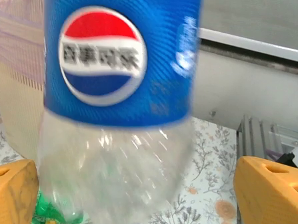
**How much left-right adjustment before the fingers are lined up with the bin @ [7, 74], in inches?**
7.9 in to the left

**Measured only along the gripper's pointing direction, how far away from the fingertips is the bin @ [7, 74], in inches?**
12.0 in

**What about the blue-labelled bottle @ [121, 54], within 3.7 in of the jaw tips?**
yes

